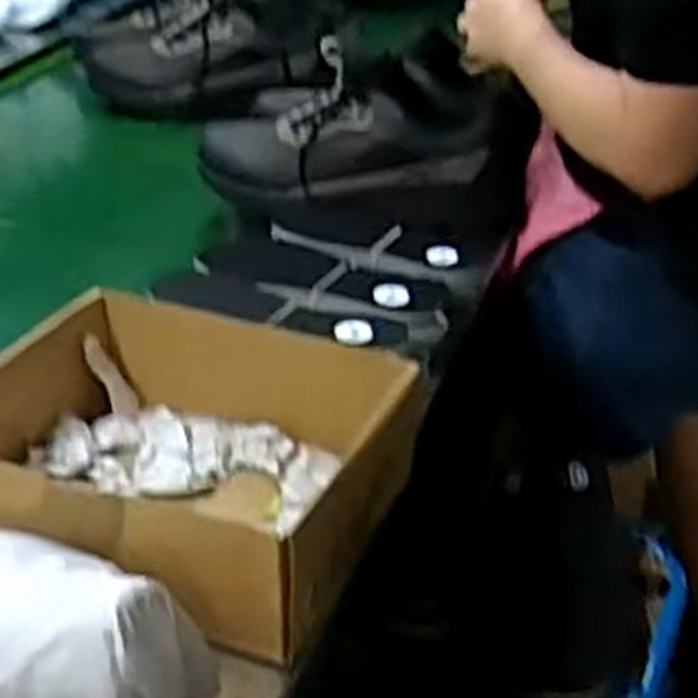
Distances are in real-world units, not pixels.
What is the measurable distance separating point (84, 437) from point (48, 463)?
3.9 centimetres

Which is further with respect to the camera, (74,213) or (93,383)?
(74,213)

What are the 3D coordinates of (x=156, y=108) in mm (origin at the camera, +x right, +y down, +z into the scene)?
(-250, -310, 1506)

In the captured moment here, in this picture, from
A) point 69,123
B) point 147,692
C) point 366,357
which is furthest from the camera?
point 69,123

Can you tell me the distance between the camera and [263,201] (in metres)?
1.17

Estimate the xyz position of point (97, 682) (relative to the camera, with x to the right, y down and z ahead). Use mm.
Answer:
(-123, 163, 550)

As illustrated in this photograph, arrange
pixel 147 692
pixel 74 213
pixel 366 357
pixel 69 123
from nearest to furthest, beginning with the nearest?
pixel 147 692 → pixel 366 357 → pixel 74 213 → pixel 69 123

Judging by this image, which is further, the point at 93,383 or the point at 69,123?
the point at 69,123

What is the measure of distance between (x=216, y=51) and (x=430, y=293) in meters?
0.68

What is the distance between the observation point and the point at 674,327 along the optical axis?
42.02 inches

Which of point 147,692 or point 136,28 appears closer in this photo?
point 147,692

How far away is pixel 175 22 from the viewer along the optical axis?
1.55 metres

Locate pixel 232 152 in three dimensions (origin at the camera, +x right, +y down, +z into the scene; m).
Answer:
(-0.120, -0.202, 1.199)

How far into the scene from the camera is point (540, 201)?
1.18m

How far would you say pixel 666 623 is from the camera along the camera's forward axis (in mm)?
1041

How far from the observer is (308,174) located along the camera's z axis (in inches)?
46.20

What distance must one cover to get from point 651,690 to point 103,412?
0.53 meters

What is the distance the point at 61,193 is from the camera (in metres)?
1.39

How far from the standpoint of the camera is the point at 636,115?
0.96 m

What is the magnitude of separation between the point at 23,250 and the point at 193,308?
47.9 centimetres

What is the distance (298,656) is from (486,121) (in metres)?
0.65

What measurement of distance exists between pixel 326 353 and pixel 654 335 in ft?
1.31

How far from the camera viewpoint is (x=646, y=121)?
95.7 cm
